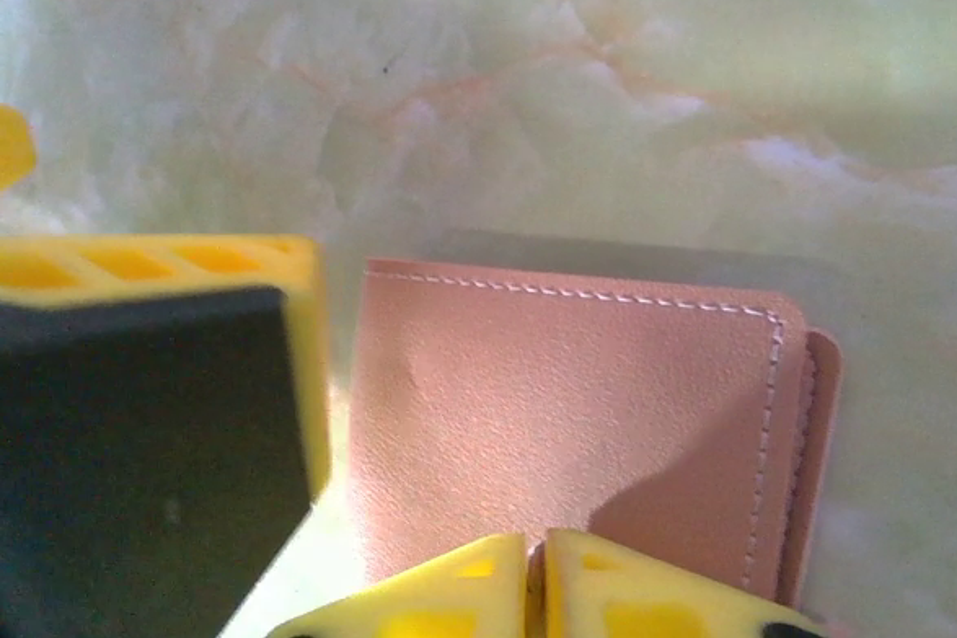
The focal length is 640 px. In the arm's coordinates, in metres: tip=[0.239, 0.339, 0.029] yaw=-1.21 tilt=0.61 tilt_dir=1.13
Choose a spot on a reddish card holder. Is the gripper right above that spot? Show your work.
Reddish card holder: pixel (654, 416)
Going straight down, the gripper lands at: (569, 535)
Offset right in the picture ≈ 0.015 m
Offset up in the picture ≈ 0.020 m
Picture right, in the arm's axes = (cos(yaw), sin(yaw)) = (cos(-1.21), sin(-1.21)) = (0.353, -0.936)
Picture up, in the arm's axes = (-sin(yaw), cos(yaw)) = (0.936, 0.353)
Move = offset right × picture right + offset up × picture up = 0.015 × (0.353, -0.936) + 0.020 × (0.936, 0.353) = (0.024, -0.007) m
Goal = tip + move = (0.239, 0.339) + (0.024, -0.007) = (0.263, 0.332) m
Distance to move = √(0.024² + (-0.007)²) = 0.025 m
Lined up (within 0.02 m)? 0.025 ≥ 0.02, so no
